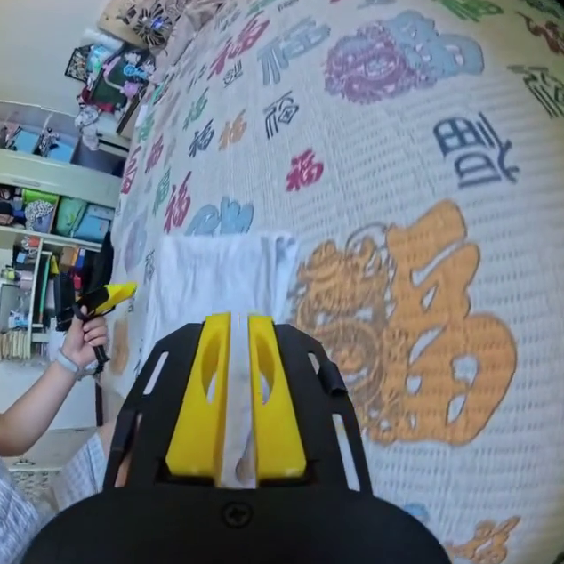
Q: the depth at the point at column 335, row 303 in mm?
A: 191 mm from the camera.
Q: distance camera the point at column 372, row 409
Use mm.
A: 154 mm.
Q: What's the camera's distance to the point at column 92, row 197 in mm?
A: Approximately 1891 mm.
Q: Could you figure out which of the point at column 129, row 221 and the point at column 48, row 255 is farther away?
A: That would be the point at column 48, row 255.
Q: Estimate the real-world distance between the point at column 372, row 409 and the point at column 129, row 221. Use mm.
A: They're about 756 mm apart.
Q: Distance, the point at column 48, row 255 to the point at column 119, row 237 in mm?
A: Just about 1799 mm.
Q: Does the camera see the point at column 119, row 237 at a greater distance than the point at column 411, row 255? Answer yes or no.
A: Yes.
